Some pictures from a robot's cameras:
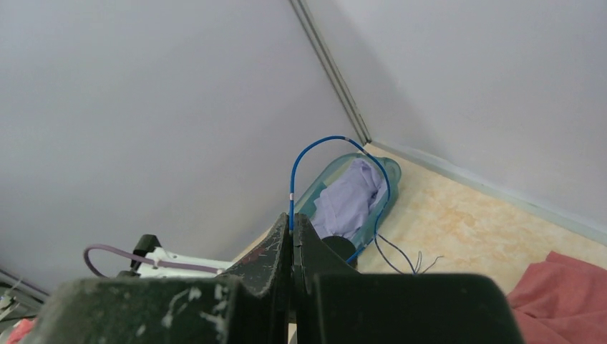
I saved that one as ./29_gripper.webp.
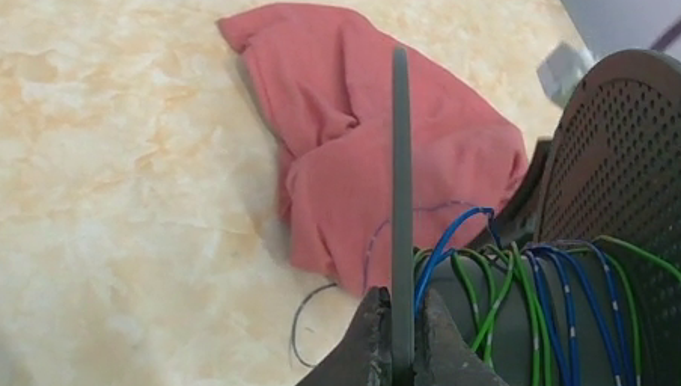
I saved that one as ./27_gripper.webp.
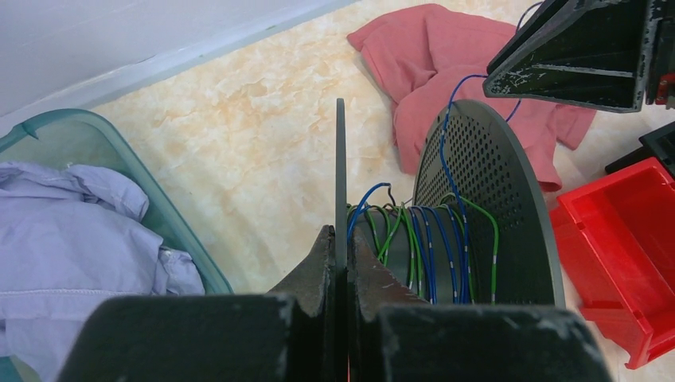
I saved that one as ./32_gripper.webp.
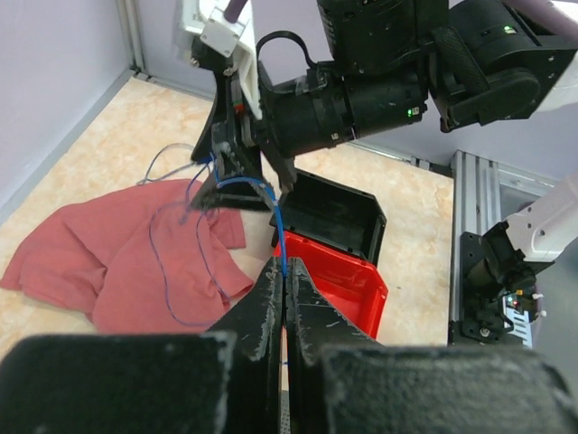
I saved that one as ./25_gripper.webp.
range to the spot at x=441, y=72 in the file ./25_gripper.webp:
250 mm
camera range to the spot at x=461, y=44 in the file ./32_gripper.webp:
499 mm
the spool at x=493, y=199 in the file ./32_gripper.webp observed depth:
139 mm
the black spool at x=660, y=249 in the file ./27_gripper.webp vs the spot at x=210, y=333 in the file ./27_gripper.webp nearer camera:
The black spool at x=660, y=249 in the file ./27_gripper.webp
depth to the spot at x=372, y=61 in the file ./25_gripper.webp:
239 mm
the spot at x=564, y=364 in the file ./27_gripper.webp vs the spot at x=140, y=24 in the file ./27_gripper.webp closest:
The spot at x=564, y=364 in the file ./27_gripper.webp
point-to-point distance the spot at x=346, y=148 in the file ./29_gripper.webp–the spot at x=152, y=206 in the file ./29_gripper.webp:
657 mm
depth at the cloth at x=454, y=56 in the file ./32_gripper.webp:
484 mm
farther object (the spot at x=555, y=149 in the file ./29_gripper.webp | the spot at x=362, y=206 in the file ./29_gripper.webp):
The spot at x=362, y=206 in the file ./29_gripper.webp
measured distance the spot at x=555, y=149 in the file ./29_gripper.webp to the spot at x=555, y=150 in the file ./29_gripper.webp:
3 mm
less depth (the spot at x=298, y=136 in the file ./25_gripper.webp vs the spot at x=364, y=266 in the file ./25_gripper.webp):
The spot at x=298, y=136 in the file ./25_gripper.webp
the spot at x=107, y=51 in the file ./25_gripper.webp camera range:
770 mm
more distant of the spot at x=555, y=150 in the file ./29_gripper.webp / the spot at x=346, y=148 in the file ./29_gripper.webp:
The spot at x=346, y=148 in the file ./29_gripper.webp
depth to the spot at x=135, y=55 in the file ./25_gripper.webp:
840 mm
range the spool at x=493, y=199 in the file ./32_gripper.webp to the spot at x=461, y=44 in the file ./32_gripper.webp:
434 mm
